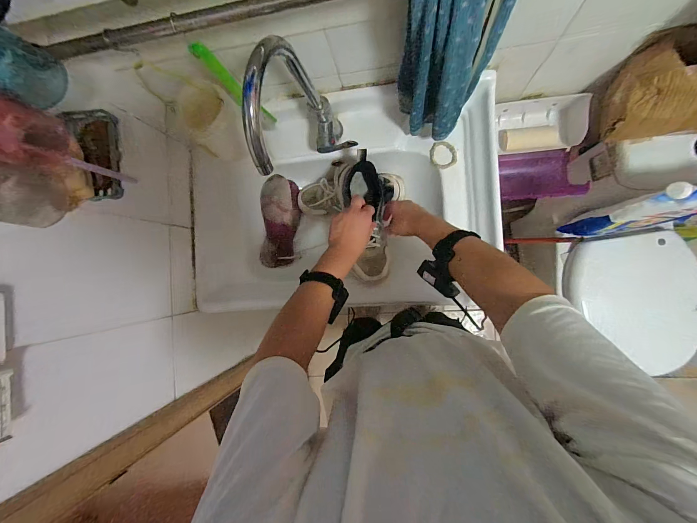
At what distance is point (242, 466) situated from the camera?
0.265 m

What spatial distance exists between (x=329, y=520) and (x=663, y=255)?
114.1 cm

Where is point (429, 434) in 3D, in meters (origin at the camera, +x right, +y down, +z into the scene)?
(0.074, 0.157, 0.278)

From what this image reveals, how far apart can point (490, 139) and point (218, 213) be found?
2.022 feet

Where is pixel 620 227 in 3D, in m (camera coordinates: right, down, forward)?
(0.718, -0.090, 0.805)

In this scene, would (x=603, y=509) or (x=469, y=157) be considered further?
(x=469, y=157)

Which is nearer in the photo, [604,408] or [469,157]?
[604,408]

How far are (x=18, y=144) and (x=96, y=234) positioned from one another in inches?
6.85

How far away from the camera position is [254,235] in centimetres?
76.2

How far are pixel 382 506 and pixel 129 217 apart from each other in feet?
1.980

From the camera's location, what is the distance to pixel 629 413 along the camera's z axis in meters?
0.217

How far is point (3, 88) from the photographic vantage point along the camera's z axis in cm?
32.9

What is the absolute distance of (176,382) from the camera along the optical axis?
63.7 cm

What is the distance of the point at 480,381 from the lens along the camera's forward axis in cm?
33.0

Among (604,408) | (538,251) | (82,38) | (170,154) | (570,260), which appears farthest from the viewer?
(538,251)

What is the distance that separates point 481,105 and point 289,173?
47.5cm

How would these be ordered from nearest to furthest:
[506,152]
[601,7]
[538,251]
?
[601,7]
[506,152]
[538,251]

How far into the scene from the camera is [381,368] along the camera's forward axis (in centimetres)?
40.1

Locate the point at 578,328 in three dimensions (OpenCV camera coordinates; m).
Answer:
(0.211, 0.061, 0.280)

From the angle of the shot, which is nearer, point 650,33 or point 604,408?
point 604,408

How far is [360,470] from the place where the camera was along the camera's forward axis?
0.248 m

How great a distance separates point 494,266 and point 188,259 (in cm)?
63.6

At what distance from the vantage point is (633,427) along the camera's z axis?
0.210m
